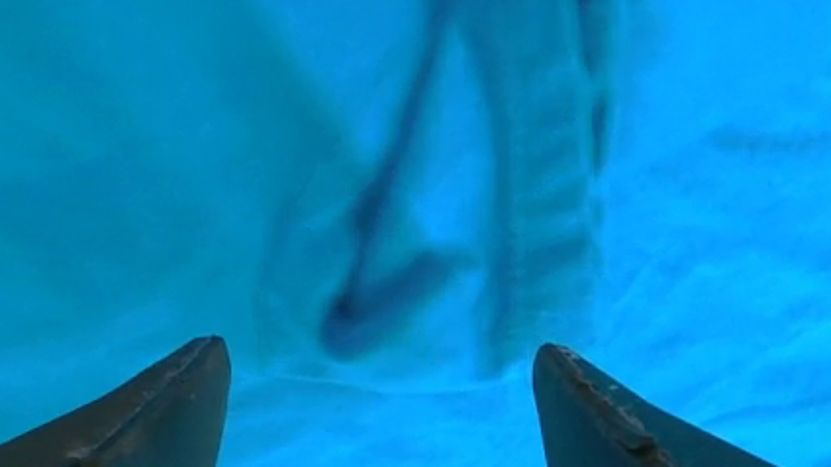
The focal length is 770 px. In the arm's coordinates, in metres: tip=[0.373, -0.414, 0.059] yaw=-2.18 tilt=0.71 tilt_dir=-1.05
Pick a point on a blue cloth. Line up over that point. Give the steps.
Blue cloth: at (391, 91)
Spot straight below the gripper: (335, 319)
Offset right in the image ≈ 0.013 m
Offset up in the image ≈ 0.052 m
Image right, in the arm's axes = (cos(yaw), sin(yaw)) = (cos(-2.18), sin(-2.18)) = (-0.572, -0.820)
Image up, in the arm's axes = (-sin(yaw), cos(yaw)) = (0.820, -0.572)
Move = offset right × image right + offset up × image up = 0.013 × (-0.572, -0.820) + 0.052 × (0.820, -0.572) = (0.035, -0.040) m
Goal = tip + move = (0.373, -0.414) + (0.035, -0.040) = (0.408, -0.454) m
Distance to move = √(0.035² + (-0.040)²) = 0.053 m
Already lined up (within 0.02 m)? 0.053 ≥ 0.02, so no
